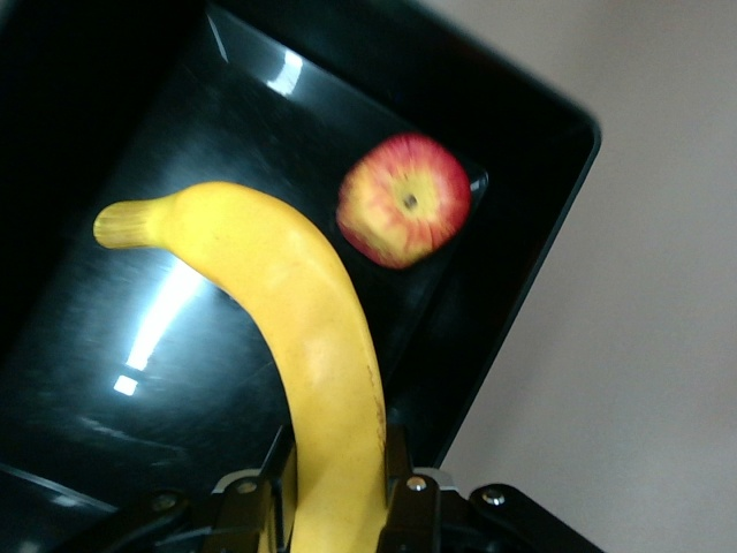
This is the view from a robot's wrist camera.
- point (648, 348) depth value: 33.3cm.
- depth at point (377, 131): 28.9cm.
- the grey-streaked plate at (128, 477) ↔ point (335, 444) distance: No grey-streaked plate in this image.
